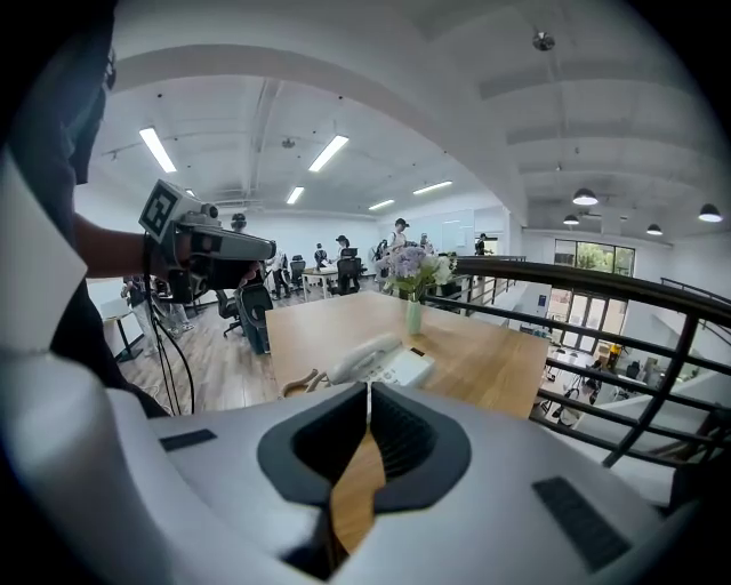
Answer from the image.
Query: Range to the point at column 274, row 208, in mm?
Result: About 4909 millimeters.
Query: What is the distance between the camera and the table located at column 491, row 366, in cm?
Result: I'd say 39.8 centimeters.
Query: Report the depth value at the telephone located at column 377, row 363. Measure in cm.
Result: The telephone located at column 377, row 363 sits about 38.7 centimeters away.
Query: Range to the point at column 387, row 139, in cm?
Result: 287.1 centimeters or so.
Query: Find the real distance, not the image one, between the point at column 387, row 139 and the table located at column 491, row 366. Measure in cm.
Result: It's about 427.3 centimeters.
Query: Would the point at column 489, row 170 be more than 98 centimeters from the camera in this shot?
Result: Yep.
